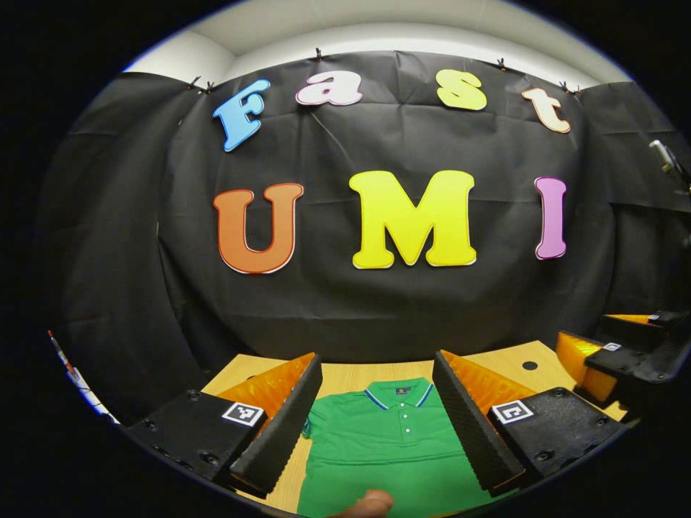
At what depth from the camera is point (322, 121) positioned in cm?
61.5

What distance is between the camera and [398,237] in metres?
0.598

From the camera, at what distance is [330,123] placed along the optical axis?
0.612 metres

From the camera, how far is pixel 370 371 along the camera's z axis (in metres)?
0.586

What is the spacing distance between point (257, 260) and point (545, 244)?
0.884 m

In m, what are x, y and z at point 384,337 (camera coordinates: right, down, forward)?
(0.105, 0.255, 0.619)

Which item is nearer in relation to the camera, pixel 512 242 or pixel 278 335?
pixel 512 242

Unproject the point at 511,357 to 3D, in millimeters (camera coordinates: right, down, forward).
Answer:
(492, 345, 506)

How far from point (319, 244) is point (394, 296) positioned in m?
0.259

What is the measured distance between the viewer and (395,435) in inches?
12.89

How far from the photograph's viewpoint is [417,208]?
0.587 meters

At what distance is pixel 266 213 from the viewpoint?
0.653 metres

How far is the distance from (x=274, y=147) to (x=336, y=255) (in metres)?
0.451

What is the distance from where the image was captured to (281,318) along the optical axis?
0.659 metres

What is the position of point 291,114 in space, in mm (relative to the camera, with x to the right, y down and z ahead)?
(-206, -555, 629)

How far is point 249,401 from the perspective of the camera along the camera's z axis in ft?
0.263

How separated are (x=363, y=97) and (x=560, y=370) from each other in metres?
1.160

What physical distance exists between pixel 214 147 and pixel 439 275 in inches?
36.60

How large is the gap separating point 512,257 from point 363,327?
49.6 cm
